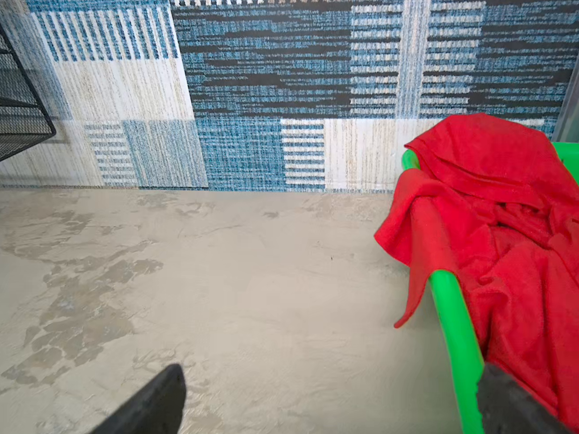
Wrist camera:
Depth to the spot at pixel 346,200, please. Reply in plain English. The z-distance from the camera to the spot at pixel 346,200 is 45.3 cm.
distance camera the spot at pixel 546,339
Reply in plain English. In camera coordinates, the spot at pixel 546,339 has a depth of 15.2 cm.
Is the spot at pixel 70,396 or the spot at pixel 9,313 the nearer one? Reply in plain English. From the camera's viewpoint, the closer of the spot at pixel 70,396 and the spot at pixel 9,313 is the spot at pixel 70,396.
Checking: how far is the spot at pixel 207,140 from my camera right now? Reply in plain English. The distance between the camera and the spot at pixel 207,140 comes out to 52.6 cm.
How far does the spot at pixel 117,320 lie from the point of view of this shot? Reply in plain English. The distance between the lens and the spot at pixel 117,320 is 30.8 cm.
Let me know the depth of the spot at pixel 35,91. Reply in plain English. From the lens, the spot at pixel 35,91 is about 51.8 cm away.
